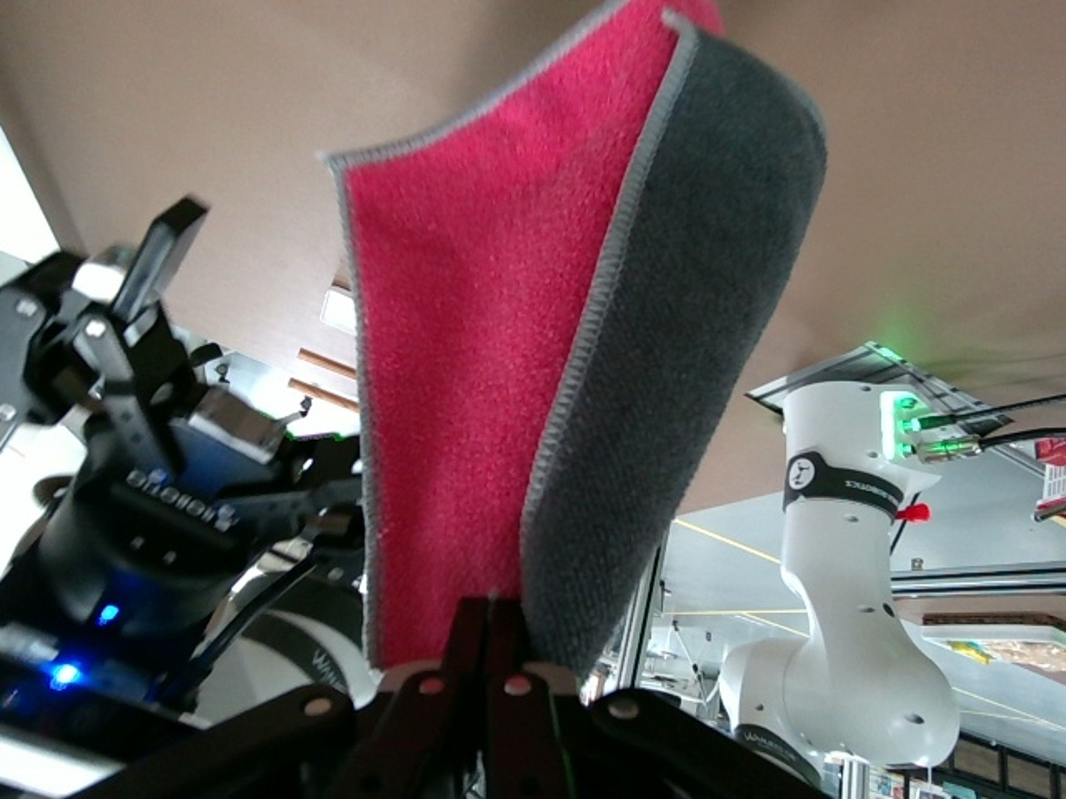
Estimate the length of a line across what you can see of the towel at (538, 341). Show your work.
Physical size ≈ 11.9 cm
Edge pixels: (358, 355), (767, 324)
Size in the image = √((767 - 358)² + (355 - 324)²) = 410 px
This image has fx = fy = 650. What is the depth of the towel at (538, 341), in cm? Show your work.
Distance = focal length × physical size / size in the image = 650 × 11.9 / 410 = 18.9 cm
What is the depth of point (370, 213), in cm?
20.4
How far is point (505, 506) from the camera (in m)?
0.17
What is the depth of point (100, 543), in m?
0.28
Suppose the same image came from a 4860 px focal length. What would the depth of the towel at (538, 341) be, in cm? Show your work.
Distance = focal length × physical size / size in the image = 4860 × 11.9 / 410 = 141.1 cm
